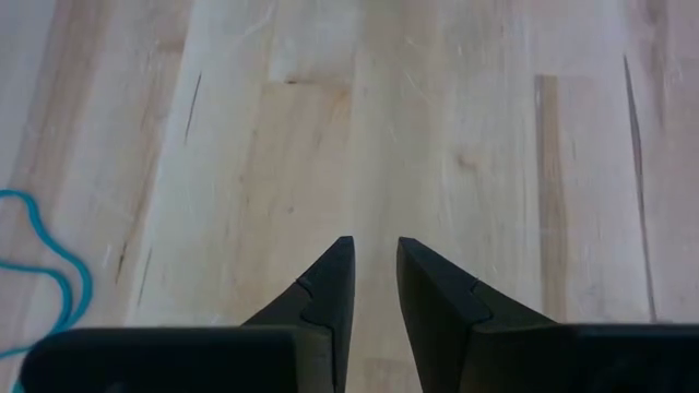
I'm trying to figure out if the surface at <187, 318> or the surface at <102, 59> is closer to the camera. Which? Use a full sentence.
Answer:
Comparing the surface at <187, 318> with the surface at <102, 59>, the nearer to the camera is the surface at <187, 318>.
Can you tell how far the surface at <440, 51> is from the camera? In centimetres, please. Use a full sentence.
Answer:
The estimated depth of the surface at <440, 51> from the camera is 17.7 centimeters.
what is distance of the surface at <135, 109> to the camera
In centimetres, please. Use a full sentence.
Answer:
The surface at <135, 109> has a depth from the camera of 17.6 centimeters.
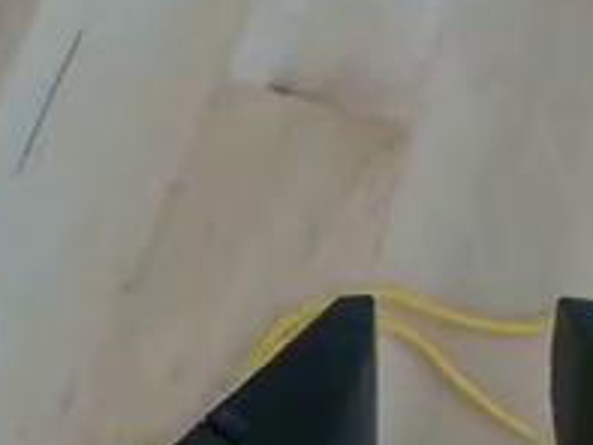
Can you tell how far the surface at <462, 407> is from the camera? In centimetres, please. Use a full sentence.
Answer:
The estimated depth of the surface at <462, 407> from the camera is 19.4 centimeters.
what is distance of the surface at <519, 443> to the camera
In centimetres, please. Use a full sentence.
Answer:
The surface at <519, 443> has a depth from the camera of 19.1 centimeters.
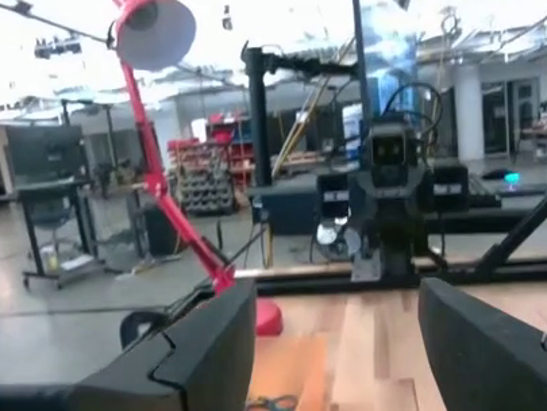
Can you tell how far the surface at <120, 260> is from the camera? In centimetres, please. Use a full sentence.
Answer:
The estimated depth of the surface at <120, 260> from the camera is 348.7 centimeters.
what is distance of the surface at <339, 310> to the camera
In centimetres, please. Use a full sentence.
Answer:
The surface at <339, 310> has a depth from the camera of 52.1 centimeters.
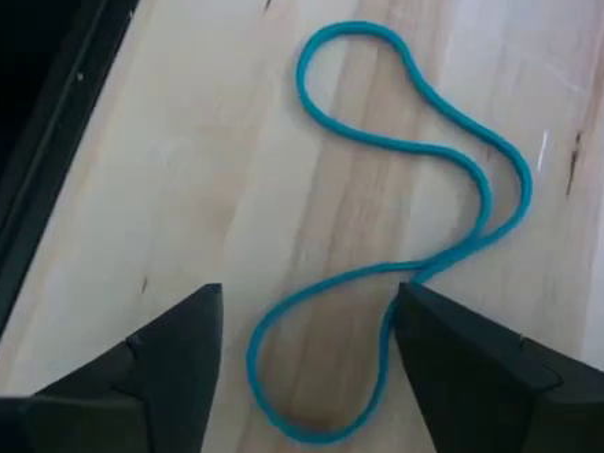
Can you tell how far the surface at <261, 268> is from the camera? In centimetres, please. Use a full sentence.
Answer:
The estimated depth of the surface at <261, 268> from the camera is 11.6 centimeters.
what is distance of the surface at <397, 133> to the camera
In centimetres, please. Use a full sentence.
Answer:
The surface at <397, 133> has a depth from the camera of 12.1 centimeters.
